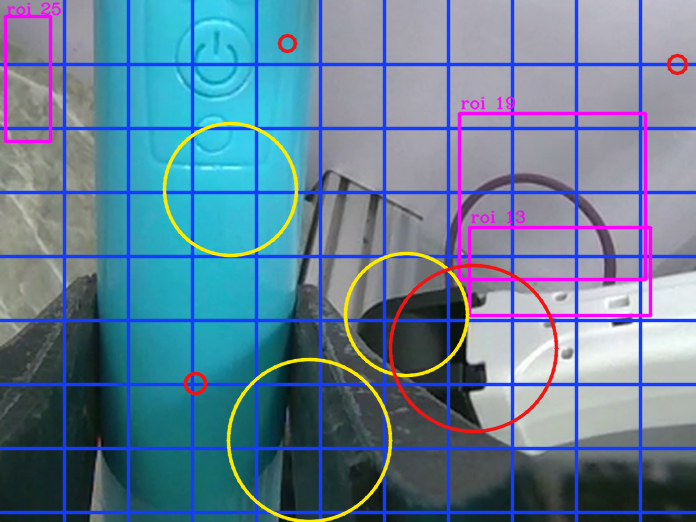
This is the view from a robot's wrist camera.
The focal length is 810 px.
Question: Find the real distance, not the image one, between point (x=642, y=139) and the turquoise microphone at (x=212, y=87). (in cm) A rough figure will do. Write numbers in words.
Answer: Fifty-nine centimetres.

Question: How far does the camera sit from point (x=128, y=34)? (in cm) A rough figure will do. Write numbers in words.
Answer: Eleven centimetres.

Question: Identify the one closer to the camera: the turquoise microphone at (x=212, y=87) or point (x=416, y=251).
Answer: The turquoise microphone at (x=212, y=87).

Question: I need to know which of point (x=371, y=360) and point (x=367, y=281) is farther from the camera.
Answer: Point (x=367, y=281).

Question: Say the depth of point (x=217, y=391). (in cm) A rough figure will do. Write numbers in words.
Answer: Twelve centimetres.

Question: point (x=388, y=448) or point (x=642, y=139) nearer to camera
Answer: Point (x=388, y=448).

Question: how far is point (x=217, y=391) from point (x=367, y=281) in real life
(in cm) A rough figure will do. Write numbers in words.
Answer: Fifty centimetres.

